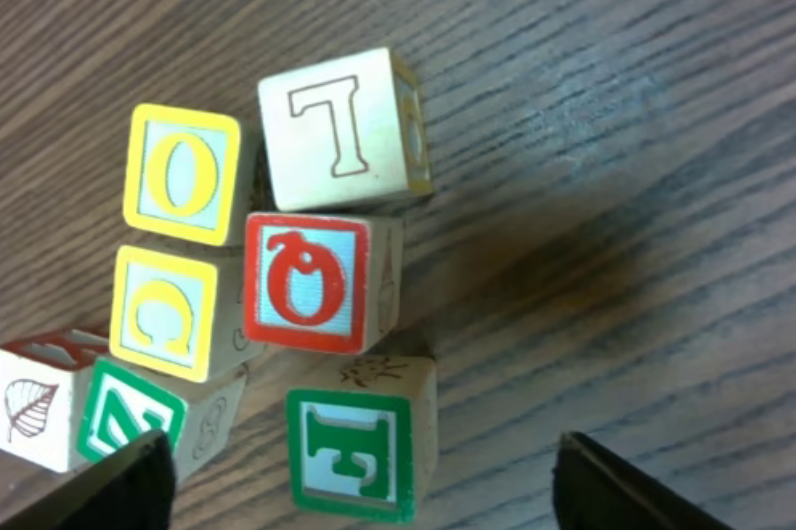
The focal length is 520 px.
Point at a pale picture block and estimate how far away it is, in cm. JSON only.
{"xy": [342, 113], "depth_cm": 10.8}
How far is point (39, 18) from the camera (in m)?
0.17
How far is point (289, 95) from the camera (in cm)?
11.1
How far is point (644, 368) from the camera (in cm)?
12.3
